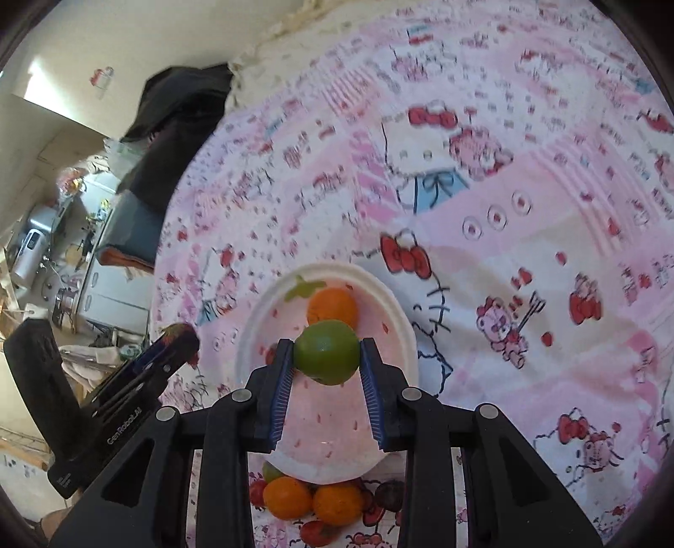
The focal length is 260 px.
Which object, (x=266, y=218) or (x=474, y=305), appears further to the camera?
(x=266, y=218)

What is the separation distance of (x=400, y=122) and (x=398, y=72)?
4.43 inches

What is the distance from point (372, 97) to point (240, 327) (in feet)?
1.10

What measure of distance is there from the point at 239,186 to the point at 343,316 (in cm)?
32.7

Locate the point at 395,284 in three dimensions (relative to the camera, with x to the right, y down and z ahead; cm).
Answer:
(5.3, 0.3, 19.6)

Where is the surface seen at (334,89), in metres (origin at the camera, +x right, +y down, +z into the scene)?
(0.013, -0.305, 0.336)

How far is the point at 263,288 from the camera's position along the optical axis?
0.943 ft

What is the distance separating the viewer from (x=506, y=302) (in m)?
0.14

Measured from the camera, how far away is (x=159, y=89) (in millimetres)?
746

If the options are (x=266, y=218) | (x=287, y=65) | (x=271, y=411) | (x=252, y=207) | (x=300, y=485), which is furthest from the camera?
(x=287, y=65)

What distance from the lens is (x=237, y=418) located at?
0.07 m

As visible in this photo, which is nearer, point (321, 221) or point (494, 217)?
point (494, 217)

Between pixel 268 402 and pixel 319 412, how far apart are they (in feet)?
0.54

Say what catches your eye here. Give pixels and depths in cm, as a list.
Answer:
- green fruit [270,470]: 19.2 cm
- green lime [327,352]: 11.4 cm

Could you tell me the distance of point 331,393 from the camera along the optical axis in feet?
0.71

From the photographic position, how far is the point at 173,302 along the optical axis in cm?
39.5

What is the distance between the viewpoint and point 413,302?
183mm

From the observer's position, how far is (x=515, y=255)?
0.14 meters
